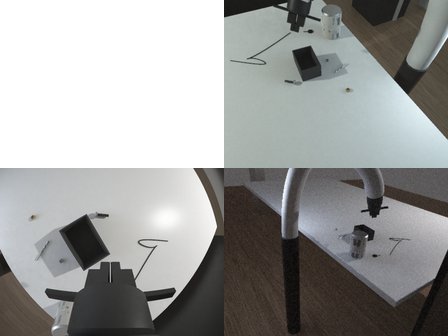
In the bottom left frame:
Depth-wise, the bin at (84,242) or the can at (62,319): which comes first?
The can.
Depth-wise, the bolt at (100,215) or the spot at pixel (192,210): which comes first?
The bolt at (100,215).
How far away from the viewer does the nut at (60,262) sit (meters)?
Roughly 0.231 meters.
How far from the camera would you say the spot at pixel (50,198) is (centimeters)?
Roughly 20.8 centimeters.
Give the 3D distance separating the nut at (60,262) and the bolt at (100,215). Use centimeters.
Roughly 15.7 centimeters.
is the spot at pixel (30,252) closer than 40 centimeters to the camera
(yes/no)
Yes.
